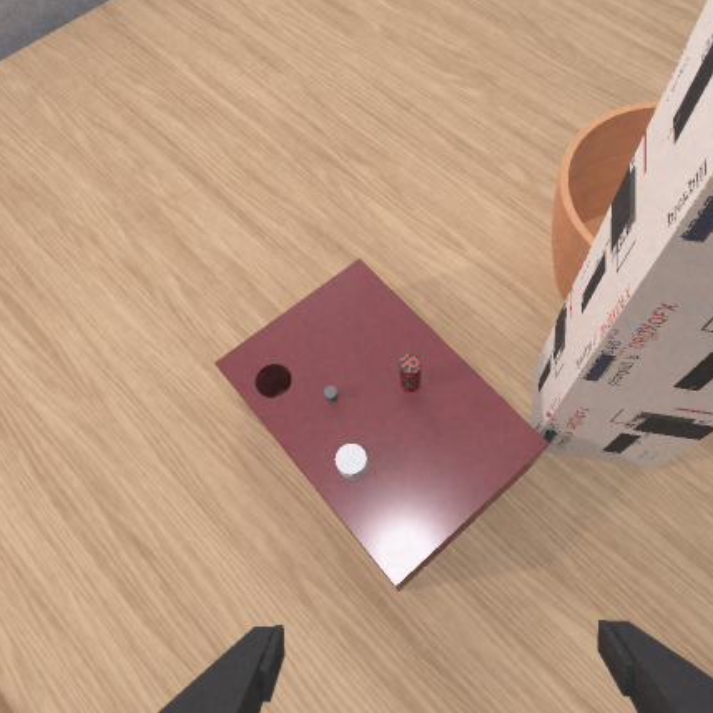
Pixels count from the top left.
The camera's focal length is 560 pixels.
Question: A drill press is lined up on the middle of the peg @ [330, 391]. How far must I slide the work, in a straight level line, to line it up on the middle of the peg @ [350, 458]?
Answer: Approx. 4.0 centimetres.

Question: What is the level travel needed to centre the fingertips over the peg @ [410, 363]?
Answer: Approx. 12.4 centimetres.

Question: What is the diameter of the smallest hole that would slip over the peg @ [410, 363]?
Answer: Approx. 1.1 centimetres.

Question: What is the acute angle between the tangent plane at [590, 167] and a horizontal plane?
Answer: Approx. 81 degrees.

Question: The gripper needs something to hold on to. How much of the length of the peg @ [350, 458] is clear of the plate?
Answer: Approx. 1.1 centimetres.

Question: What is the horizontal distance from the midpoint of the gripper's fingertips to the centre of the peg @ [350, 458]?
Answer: Approx. 8.7 centimetres.

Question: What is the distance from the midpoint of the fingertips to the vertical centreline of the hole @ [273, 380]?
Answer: Approx. 15.2 centimetres.

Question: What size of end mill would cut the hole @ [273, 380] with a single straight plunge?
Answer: Approx. 2.1 centimetres.

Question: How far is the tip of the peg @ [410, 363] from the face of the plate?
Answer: Approx. 2.6 centimetres.

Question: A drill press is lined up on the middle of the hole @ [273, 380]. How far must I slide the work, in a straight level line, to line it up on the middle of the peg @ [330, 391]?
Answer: Approx. 3.5 centimetres.

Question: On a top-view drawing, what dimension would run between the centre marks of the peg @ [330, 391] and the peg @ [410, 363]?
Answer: Approx. 4.4 centimetres.

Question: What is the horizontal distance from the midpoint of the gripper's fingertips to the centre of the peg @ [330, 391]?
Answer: Approx. 12.7 centimetres.

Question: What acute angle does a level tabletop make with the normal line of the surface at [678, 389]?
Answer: Approx. 0 degrees.

